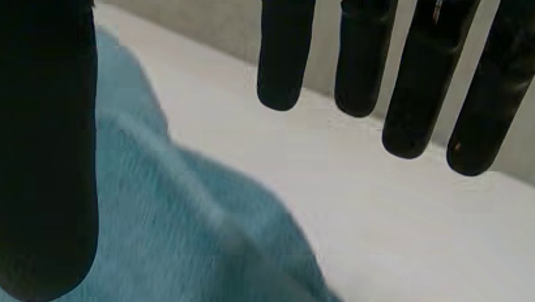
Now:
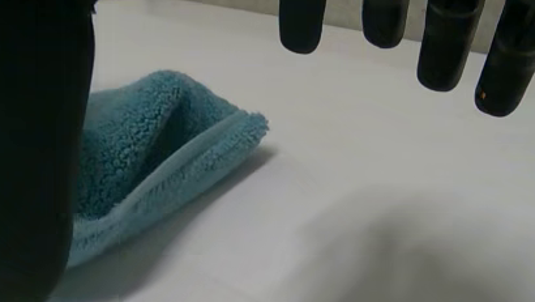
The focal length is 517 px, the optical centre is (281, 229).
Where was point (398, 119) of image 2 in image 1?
[266, 165]
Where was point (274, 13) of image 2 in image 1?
[175, 30]
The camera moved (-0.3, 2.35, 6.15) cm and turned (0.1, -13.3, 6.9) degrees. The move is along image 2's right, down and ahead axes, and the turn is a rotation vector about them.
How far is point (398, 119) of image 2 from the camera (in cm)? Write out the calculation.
Match in image 1: (266, 165)
Lens distortion: small
Without the rotation = (266, 165) rotated by (-0.1, 13.3, -6.9) degrees = (379, 160)
Disparity in y = 160 - 119 = 41 px
Pixels from centre = 160 - 229 = -69 px
Depth = (focal length · move down - pixels from centre · move ahead) / disparity = (517 · 2.35 - (-69) · 6.15) / 41 = (1214.95 - (-424.35)) / 41 = 1639.3 / 41 = 40.0 cm
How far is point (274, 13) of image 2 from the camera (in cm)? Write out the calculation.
Match in image 1: (175, 30)
Lens distortion: small
Without the rotation = (175, 30) rotated by (-0.1, 13.3, -6.9) degrees = (274, 43)
Disparity in y = 43 - 13 = 30 px
Pixels from centre = 43 - 229 = -186 px
Depth = (focal length · move down - pixels from centre · move ahead) / disparity = (517 · 2.35 - (-186) · 6.15) / 30 = (1214.95 - (-1143.9)) / 30 = 2358.85 / 30 = 78.6 cm
